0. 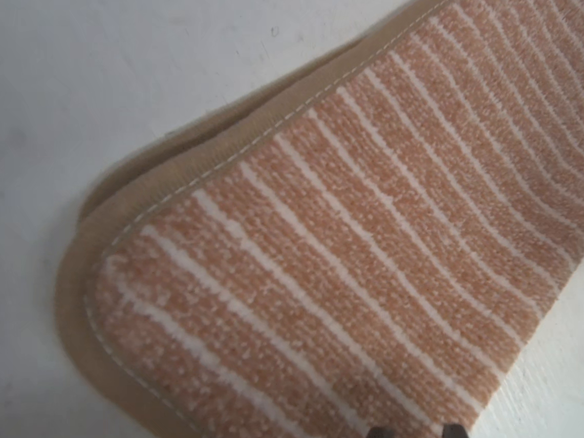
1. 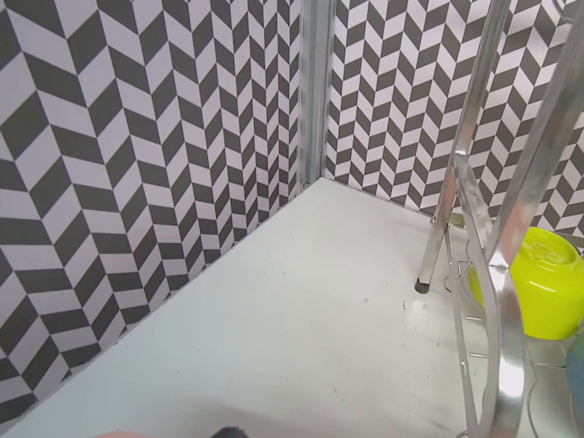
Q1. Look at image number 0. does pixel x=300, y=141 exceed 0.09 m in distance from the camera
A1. Yes

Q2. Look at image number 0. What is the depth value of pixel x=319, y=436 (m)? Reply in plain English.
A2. I'd estimate 0.10 m.

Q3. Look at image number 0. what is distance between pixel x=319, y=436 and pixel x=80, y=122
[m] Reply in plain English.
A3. About 0.11 m.

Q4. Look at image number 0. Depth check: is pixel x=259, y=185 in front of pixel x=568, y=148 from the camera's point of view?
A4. Yes

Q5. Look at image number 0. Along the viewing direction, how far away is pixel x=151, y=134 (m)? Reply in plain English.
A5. 0.11 m.

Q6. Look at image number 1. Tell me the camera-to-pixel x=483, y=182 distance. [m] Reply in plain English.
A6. About 0.42 m.

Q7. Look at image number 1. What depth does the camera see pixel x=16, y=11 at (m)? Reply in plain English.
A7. I'd estimate 0.24 m.

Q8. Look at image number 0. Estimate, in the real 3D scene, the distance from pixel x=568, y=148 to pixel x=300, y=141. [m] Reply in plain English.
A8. About 0.14 m.

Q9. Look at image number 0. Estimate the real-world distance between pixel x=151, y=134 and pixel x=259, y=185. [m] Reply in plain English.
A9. Looks like 0.03 m.

